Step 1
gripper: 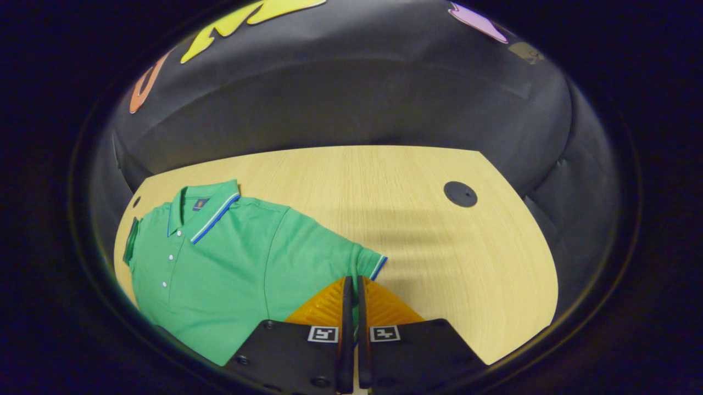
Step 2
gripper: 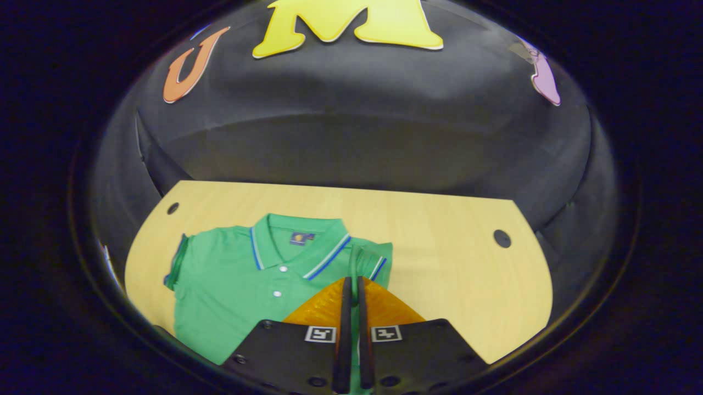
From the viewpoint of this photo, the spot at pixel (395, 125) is 28.5 centimeters away.
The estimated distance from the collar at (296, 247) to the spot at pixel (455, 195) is 38.5 centimeters.
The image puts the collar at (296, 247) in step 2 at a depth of 27.0 centimeters.
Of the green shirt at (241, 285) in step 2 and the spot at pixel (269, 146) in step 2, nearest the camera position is the green shirt at (241, 285) in step 2.
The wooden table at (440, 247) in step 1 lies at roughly 15.9 centimeters from the camera.
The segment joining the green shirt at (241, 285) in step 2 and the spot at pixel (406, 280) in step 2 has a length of 24.7 centimeters.
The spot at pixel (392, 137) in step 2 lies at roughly 30.5 centimeters from the camera.
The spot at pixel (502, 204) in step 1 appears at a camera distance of 19.7 centimeters.
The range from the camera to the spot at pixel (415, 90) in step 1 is 23.3 centimeters.
